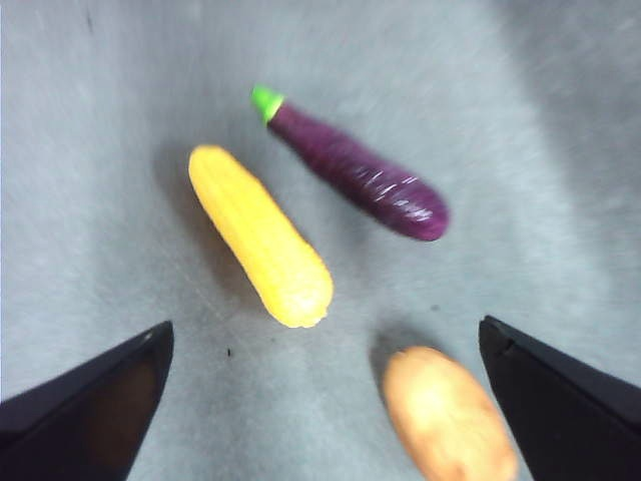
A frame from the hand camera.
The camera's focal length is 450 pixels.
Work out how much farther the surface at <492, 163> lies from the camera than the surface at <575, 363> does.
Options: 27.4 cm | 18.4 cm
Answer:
27.4 cm
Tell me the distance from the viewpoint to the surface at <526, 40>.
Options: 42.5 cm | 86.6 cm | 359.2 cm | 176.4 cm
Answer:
42.5 cm
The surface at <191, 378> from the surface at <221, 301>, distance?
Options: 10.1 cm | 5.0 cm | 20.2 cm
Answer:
5.0 cm
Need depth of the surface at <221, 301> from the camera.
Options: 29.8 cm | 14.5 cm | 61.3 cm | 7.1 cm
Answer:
29.8 cm
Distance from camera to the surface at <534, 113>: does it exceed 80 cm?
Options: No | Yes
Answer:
No
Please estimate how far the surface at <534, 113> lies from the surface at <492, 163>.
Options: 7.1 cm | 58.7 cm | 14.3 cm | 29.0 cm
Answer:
7.1 cm
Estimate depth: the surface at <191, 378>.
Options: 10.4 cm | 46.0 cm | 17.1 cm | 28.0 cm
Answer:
28.0 cm
